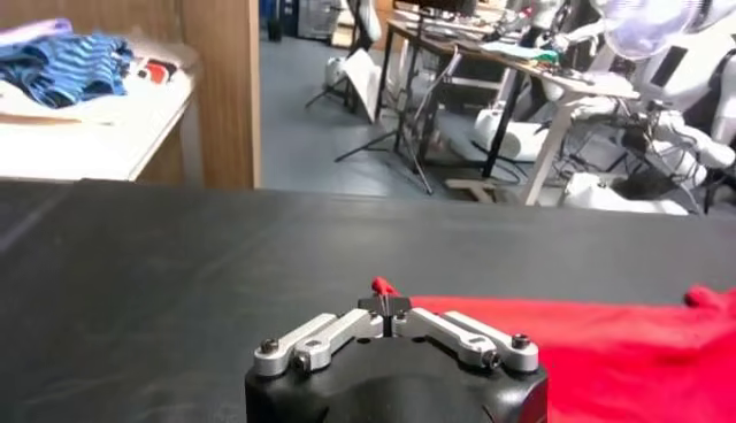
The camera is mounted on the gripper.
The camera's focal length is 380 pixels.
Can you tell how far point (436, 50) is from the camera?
That's 201.1 cm.
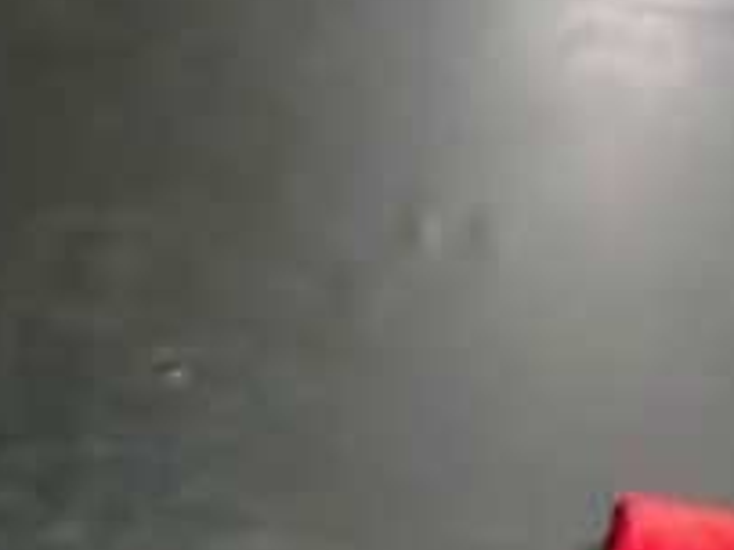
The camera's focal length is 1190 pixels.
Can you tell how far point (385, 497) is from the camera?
That's 24.7 cm.
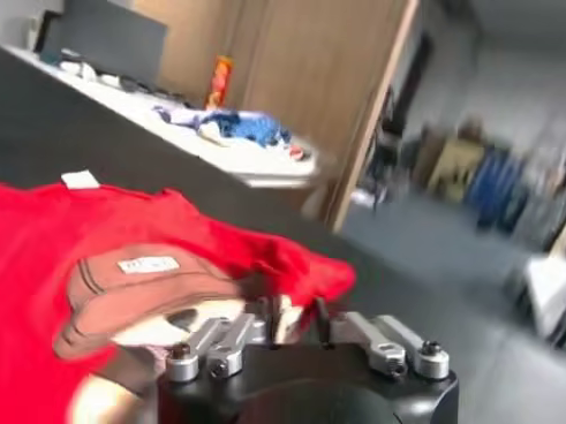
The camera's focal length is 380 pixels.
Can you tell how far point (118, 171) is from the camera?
That's 51.0 cm.
